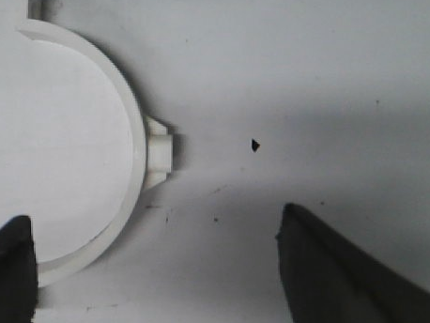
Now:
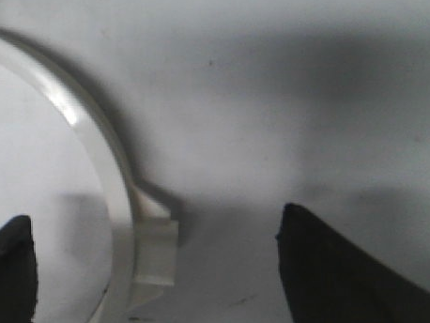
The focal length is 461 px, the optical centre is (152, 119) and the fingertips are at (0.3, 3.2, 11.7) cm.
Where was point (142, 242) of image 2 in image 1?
[150, 145]
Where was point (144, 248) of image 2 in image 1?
[152, 146]
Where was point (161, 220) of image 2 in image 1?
[162, 132]
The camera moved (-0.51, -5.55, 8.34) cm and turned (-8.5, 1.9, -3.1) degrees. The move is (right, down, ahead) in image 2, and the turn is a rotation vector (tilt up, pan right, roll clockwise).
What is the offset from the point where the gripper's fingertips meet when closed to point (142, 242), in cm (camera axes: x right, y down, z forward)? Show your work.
Match in image 1: (150, 145)
Lens distortion: small
With the camera's turn undone = (150, 145) rotated by (8.5, -1.9, 3.1) degrees = (135, 76)
Parallax in y = 76 - 242 = -166 px
Pixels from centre = 76 - 119 = -43 px
Depth = (focal length × move down - pixels from centre × move ahead) / parallax = (461 × (-5.55) - (-43) × 8.34) / (-166) = (-2558.55 - (-358.62)) / (-166) = -2199.93 / (-166) = 13.3 cm
Right of the camera = (x - centre x) × depth / focal length = (142 - 152) × 13.3 / 461 = -0.3 cm
Down from the camera = (y - centre y) × depth / focal length = (242 - 119) × 13.3 / 461 = 3.5 cm
Offset = (right, down, depth) - fingertips = (-0.3, 3.5, 13.3) - (0.3, 3.2, 11.7) = (-0.6, 0.3, 1.6) cm
Would the fingertips close on that exact spot? maybe
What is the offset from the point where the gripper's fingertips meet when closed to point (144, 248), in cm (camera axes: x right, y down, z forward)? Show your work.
Match in image 1: (152, 146)
Lens distortion: small
With the camera's turn undone = (152, 146) rotated by (8.5, -1.9, 3.1) degrees = (137, 77)
Parallax in y = 77 - 248 = -171 px
Pixels from centre = 77 - 119 = -42 px
Depth = (focal length × move down - pixels from centre × move ahead) / parallax = (461 × (-5.55) - (-42) × 8.34) / (-171) = (-2558.55 - (-350.28)) / (-171) = -2208.27 / (-171) = 12.9 cm
Right of the camera = (x - centre x) × depth / focal length = (144 - 152) × 12.9 / 461 = -0.2 cm
Down from the camera = (y - centre y) × depth / focal length = (248 - 119) × 12.9 / 461 = 3.6 cm
Offset = (right, down, depth) - fingertips = (-0.2, 3.6, 12.9) - (0.3, 3.2, 11.7) = (-0.5, 0.4, 1.2) cm
Would the fingertips close on that exact spot? maybe
